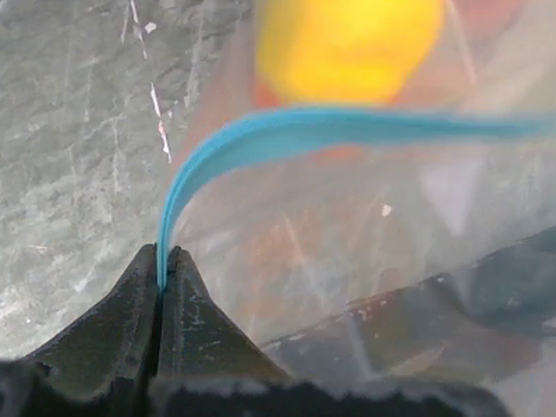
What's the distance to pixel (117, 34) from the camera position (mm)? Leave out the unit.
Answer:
393
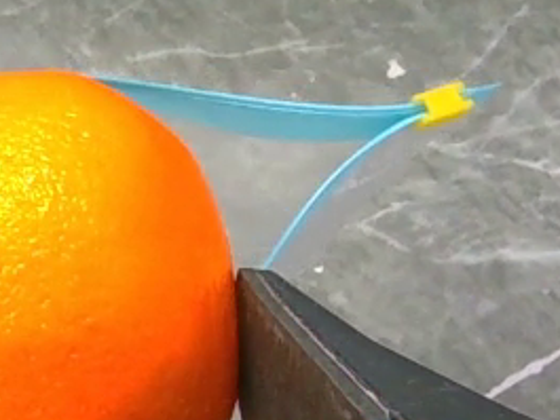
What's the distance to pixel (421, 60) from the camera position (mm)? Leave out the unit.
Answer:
584
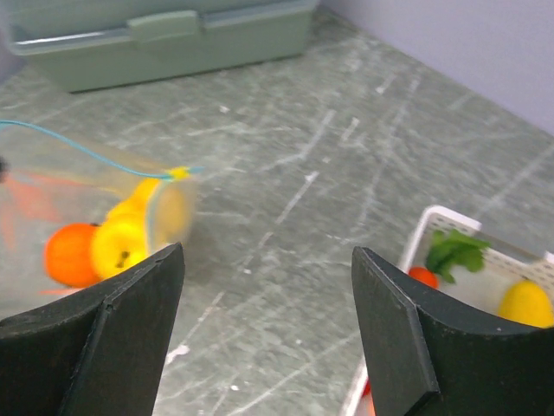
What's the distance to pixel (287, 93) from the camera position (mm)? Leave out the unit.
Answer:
603
